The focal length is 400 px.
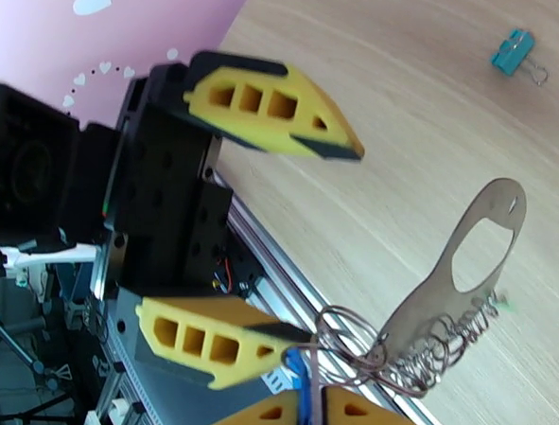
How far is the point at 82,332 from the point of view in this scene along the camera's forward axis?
2.698 meters

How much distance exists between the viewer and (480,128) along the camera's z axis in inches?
14.08

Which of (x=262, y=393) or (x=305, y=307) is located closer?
(x=305, y=307)

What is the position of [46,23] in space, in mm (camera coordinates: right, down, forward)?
(-398, -312, 514)

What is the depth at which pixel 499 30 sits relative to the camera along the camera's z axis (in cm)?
34.2

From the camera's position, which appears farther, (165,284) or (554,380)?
(554,380)

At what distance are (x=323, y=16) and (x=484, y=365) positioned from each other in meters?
0.483

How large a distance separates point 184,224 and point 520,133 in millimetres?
325

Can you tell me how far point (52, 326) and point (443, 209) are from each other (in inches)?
128.67

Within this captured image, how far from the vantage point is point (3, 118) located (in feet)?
0.262

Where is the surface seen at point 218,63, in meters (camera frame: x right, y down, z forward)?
(-0.023, -0.054, 0.139)

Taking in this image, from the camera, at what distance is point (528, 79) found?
323mm

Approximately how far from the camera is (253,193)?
564 mm

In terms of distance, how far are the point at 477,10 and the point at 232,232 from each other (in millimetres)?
445

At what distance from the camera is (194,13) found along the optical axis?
664mm

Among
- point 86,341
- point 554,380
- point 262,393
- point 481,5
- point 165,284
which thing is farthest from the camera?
point 86,341

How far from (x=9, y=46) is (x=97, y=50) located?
0.173 meters

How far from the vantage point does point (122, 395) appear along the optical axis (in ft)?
2.705

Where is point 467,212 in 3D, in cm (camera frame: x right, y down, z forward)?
(18.1, 0.0, 35.4)

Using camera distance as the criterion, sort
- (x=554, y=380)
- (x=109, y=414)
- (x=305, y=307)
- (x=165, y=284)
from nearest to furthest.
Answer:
(x=165, y=284) < (x=554, y=380) < (x=305, y=307) < (x=109, y=414)

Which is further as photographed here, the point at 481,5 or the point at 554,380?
the point at 481,5

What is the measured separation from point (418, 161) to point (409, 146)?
21 millimetres

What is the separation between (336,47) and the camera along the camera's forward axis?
0.488m
